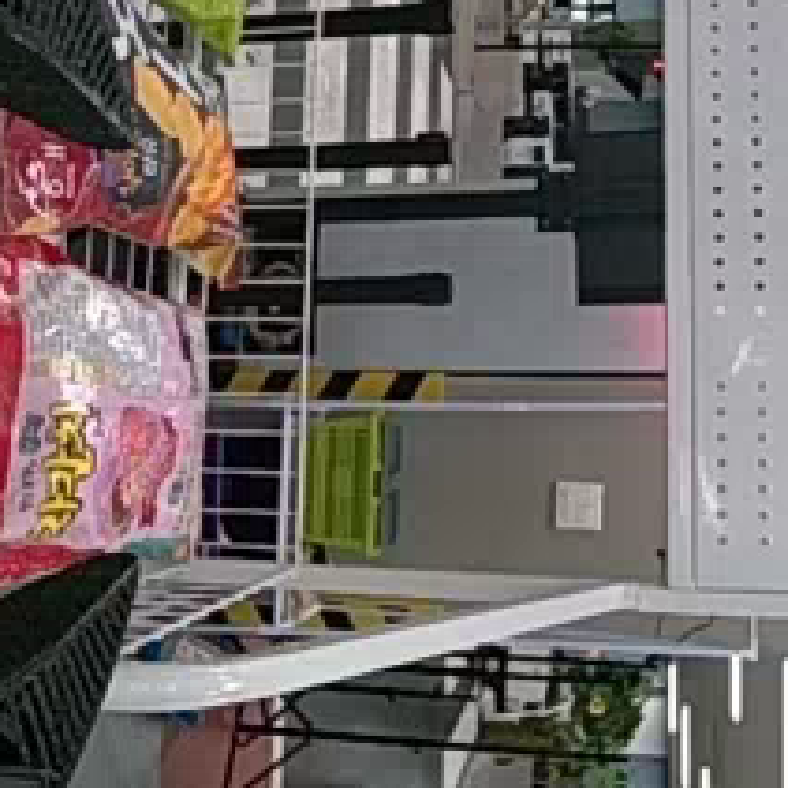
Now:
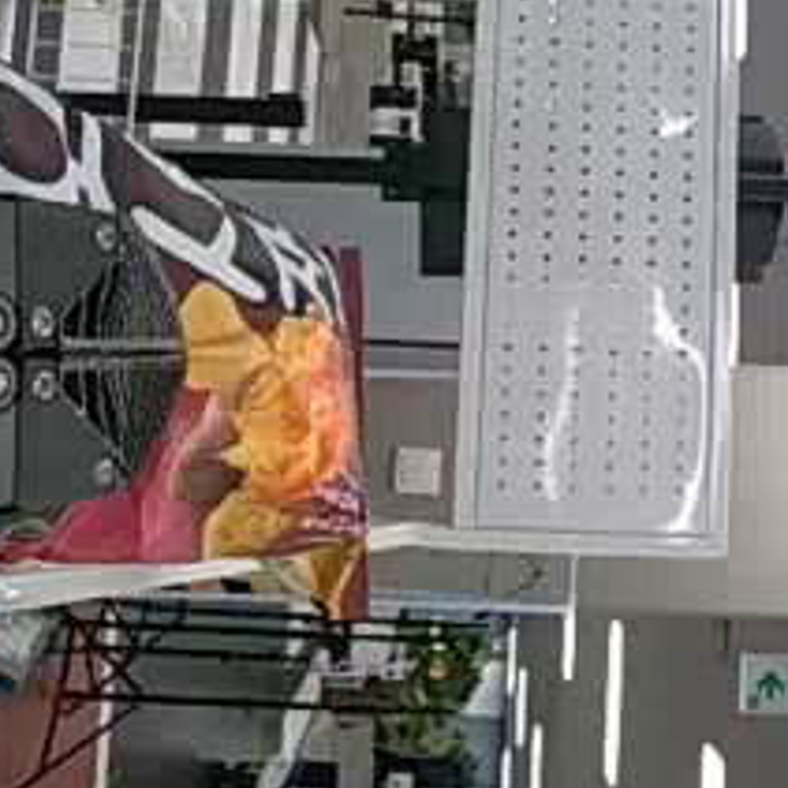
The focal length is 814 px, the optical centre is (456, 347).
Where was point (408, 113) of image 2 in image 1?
[541, 142]
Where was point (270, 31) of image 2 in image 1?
[407, 74]
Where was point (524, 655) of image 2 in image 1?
[686, 692]
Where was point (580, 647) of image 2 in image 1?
[749, 687]
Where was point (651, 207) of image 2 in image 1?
out of view
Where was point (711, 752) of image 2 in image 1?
out of view
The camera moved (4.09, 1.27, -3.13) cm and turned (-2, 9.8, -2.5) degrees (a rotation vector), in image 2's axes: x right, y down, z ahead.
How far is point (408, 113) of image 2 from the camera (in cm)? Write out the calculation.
Same point in image 1: (541, 142)
Lens distortion: small
With the camera's turn undone = (541, 142) rotated by (2, -9.8, 2.5) degrees = (411, 113)
Disparity in x = 411 - 408 = 3 px, too small to triangulate
Estimated depth ~ 959.2 cm
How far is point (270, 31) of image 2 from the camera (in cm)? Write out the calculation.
Same point in image 1: (407, 74)
Lens distortion: small
With the camera's turn undone = (407, 74) rotated by (2, -9.8, 2.5) degrees = (276, 30)
Disparity in x = 276 - 270 = 6 px, too small to triangulate
Estimated depth ~ 500.5 cm
